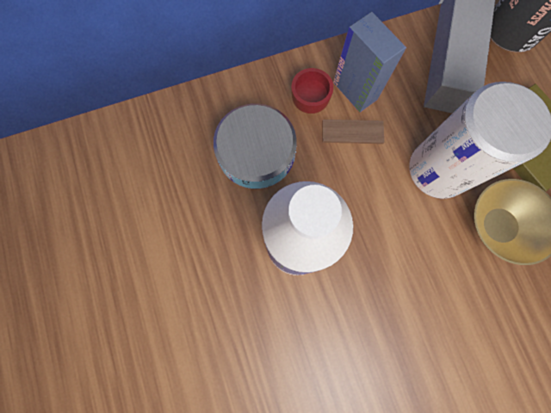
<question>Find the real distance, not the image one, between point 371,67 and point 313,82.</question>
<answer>0.087 meters</answer>
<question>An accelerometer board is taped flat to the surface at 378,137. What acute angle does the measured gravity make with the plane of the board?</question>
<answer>90°</answer>
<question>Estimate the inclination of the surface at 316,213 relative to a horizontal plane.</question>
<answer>0°</answer>
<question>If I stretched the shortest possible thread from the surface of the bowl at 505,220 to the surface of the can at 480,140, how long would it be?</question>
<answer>0.009 meters</answer>
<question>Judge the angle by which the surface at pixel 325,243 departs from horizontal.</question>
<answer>60°</answer>
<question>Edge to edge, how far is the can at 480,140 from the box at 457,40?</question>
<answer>0.037 meters</answer>
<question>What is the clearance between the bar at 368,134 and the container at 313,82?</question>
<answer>0.011 meters</answer>
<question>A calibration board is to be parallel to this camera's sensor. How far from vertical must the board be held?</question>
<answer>78°</answer>
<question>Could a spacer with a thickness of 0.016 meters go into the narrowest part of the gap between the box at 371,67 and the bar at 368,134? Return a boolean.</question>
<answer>False</answer>
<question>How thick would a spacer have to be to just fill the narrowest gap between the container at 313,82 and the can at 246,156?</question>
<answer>0.026 meters</answer>
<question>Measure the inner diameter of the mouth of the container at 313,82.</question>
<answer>0.038 meters</answer>
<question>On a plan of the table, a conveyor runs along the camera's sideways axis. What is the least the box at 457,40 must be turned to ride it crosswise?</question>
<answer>14°</answer>
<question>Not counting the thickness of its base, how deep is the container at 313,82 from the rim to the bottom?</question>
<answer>0.015 meters</answer>
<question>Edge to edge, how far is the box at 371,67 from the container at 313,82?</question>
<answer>0.008 meters</answer>
